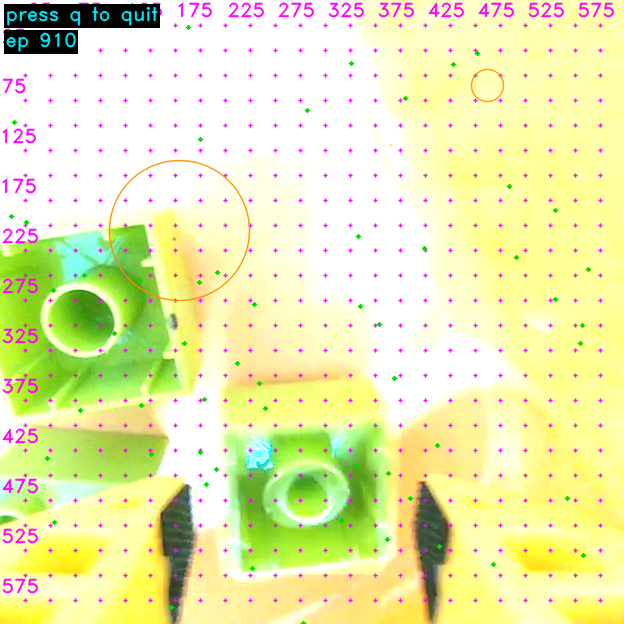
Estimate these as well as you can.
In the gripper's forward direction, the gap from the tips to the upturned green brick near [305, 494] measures 0.7 centimetres.
